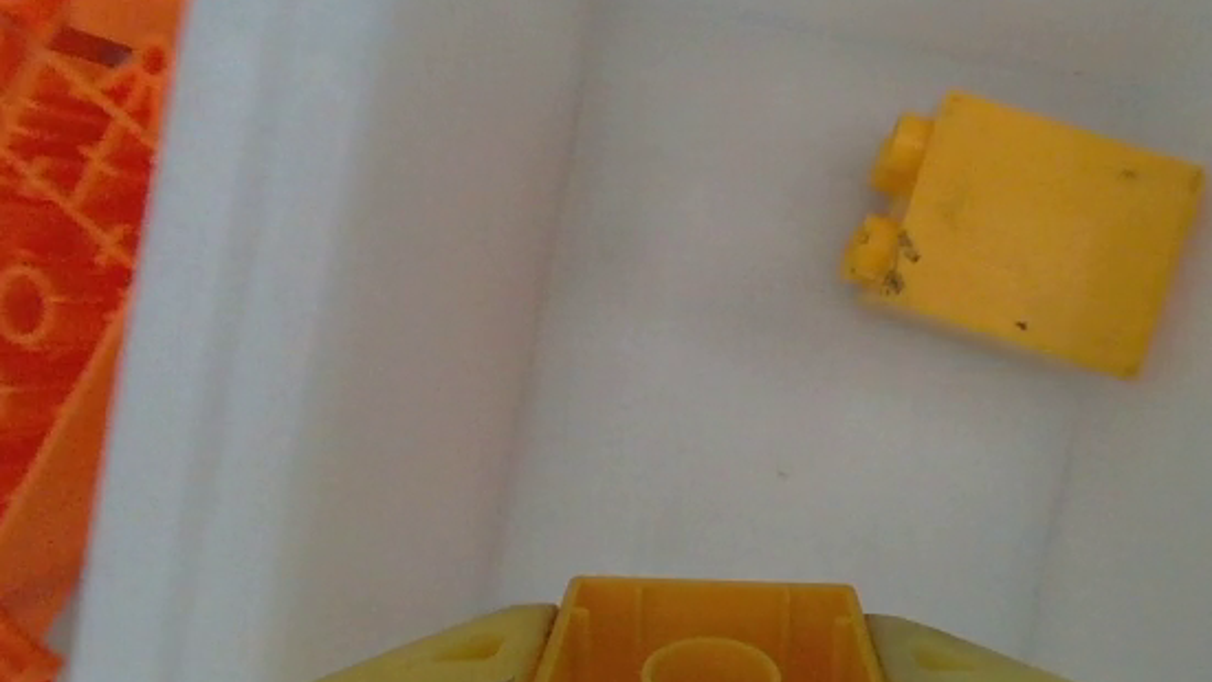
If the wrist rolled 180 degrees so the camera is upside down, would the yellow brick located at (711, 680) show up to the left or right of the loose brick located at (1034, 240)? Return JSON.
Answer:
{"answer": "right"}
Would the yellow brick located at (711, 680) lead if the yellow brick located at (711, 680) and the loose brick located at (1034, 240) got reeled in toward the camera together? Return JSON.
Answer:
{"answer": "yes"}
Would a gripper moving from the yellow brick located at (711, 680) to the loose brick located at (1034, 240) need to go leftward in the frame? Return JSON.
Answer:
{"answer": "no"}
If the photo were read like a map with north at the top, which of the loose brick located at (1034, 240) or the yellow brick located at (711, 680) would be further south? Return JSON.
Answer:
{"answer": "the yellow brick"}
